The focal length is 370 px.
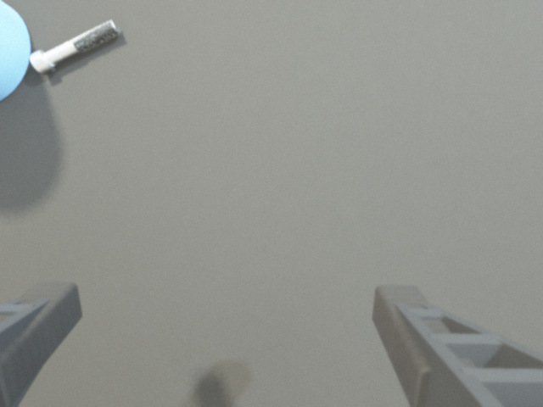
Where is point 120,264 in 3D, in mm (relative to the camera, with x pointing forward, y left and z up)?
(155, 63, -26)

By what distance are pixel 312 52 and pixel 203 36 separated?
0.046 metres

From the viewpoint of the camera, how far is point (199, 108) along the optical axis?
0.153 meters

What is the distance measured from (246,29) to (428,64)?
7.3cm

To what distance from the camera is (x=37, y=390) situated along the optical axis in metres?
0.158

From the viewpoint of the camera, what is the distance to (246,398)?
0.146m

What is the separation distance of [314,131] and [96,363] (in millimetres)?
132

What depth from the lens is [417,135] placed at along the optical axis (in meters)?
0.141

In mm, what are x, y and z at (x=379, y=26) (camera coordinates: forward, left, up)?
(144, -42, 68)

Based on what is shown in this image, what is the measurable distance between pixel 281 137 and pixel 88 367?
0.412 ft

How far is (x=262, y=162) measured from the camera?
0.487 ft

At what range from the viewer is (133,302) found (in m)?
0.154

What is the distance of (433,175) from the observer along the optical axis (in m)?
0.140

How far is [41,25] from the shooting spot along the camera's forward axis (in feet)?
0.537
